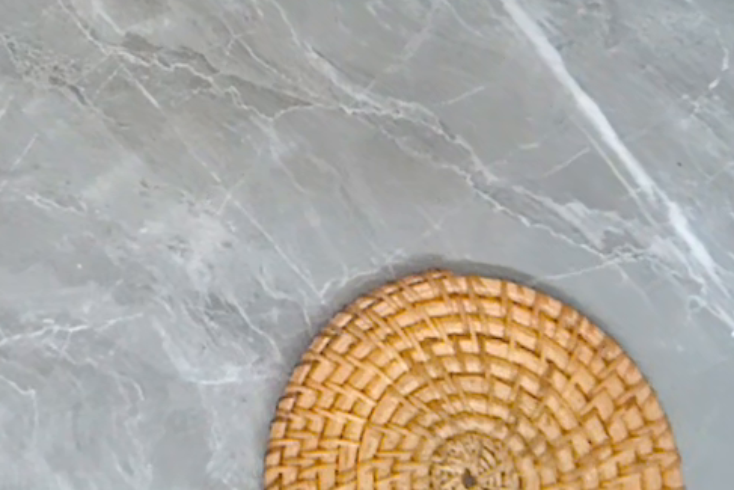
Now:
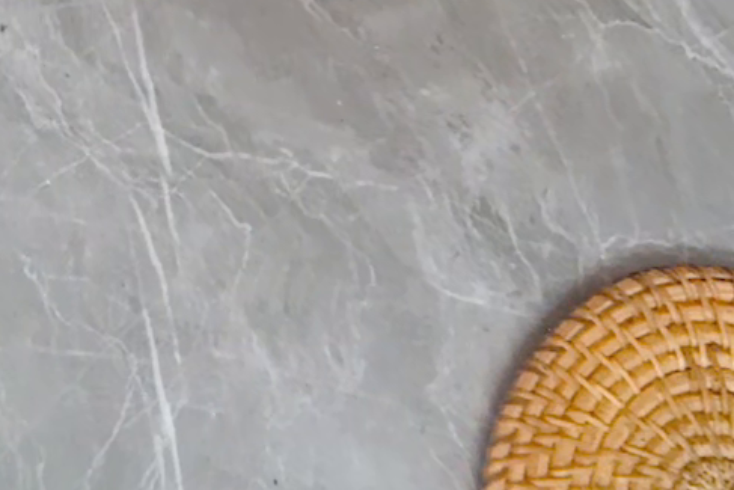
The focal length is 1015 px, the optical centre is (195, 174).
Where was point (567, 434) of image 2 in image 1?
[325, 461]
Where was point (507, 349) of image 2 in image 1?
[264, 409]
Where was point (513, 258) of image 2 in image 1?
[249, 333]
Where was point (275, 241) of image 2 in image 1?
[56, 396]
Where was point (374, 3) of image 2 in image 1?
[87, 179]
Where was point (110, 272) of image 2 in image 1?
out of view
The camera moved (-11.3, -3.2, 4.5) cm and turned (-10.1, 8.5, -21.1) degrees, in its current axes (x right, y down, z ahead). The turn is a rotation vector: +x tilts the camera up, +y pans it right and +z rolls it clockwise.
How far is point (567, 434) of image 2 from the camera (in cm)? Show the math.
Same point in image 1: (325, 461)
Lens distortion: small, but non-square pixels can throw off triangulation
Depth by eye ≈ 23.9 cm
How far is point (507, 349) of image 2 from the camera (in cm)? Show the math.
Same point in image 1: (264, 409)
Lens distortion: small, but non-square pixels can throw off triangulation
Depth by eye ≈ 24.7 cm
